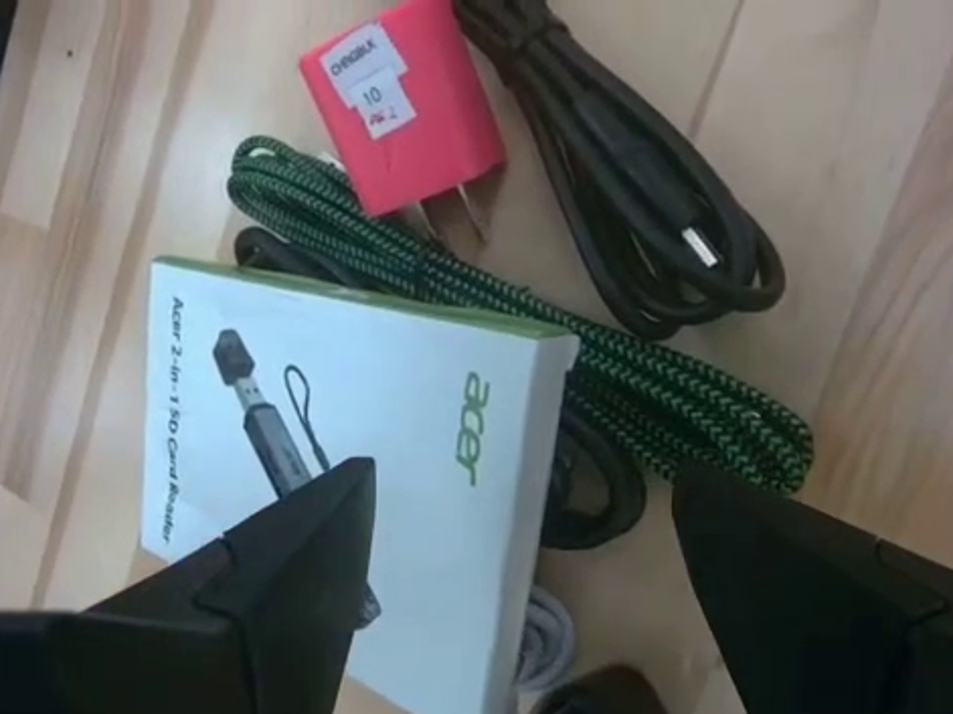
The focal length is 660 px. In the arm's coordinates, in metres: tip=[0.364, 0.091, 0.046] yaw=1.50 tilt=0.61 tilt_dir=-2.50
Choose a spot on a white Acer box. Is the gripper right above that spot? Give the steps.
White Acer box: pixel (442, 516)
Spot straight below the gripper: (549, 475)
Offset right in the image: about -0.021 m
Offset up in the image: about -0.009 m
Image right, in the arm's axes = (cos(yaw), sin(yaw)) = (cos(1.50), sin(1.50)) = (0.071, 0.997)
Image up, in the arm's axes = (-sin(yaw), cos(yaw)) = (-0.997, 0.071)
Move = offset right * image right + offset up * image up = -0.021 * (0.071, 0.997) + (-0.009) * (-0.997, 0.071) = (0.007, -0.022) m
Goal = tip + move = (0.364, 0.091) + (0.007, -0.022) = (0.371, 0.069) m
Distance to move = sqrt(0.007^2 + (-0.022)^2) = 0.023 m
Lined up (within 0.02 m)? 0.023 >= 0.02, so no
